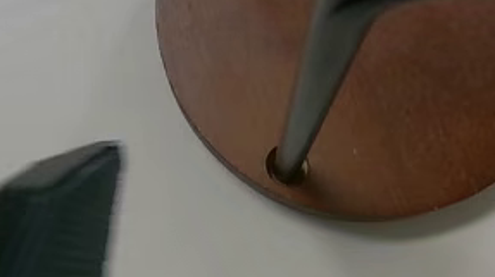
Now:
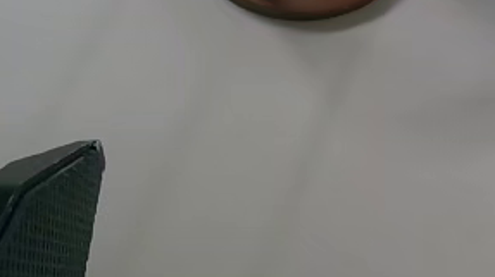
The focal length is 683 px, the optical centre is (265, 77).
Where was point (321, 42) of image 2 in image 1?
[393, 262]
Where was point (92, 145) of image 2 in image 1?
on the gripper
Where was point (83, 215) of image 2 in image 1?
on the gripper
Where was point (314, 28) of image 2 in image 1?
[382, 237]
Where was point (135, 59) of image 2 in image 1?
out of view
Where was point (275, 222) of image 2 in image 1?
out of view
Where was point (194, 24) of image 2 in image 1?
[183, 227]
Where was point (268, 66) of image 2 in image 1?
out of view
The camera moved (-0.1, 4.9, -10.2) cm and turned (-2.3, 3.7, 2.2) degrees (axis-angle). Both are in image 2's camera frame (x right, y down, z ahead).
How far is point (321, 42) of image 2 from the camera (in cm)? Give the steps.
Same point in image 1: (393, 262)
Lens distortion: small
With the camera's turn undone = (393, 262) rotated by (2.3, -3.7, -2.2) degrees = (353, 227)
Disparity in y = 227 - 42 = 185 px
Pixels from centre = 227 - 77 = 150 px
Depth = (focal length × move down - pixels from centre × move ahead) / disparity = (683 × 4.9 - 150 × (-10.2)) / 185 = (3346.7 - (-1530)) / 185 = 4876.7 / 185 = 26.4 cm
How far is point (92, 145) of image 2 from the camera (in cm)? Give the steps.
Same point in image 1: it moves with the camera, so can't triangulate
Depth ≈ 10.2 cm
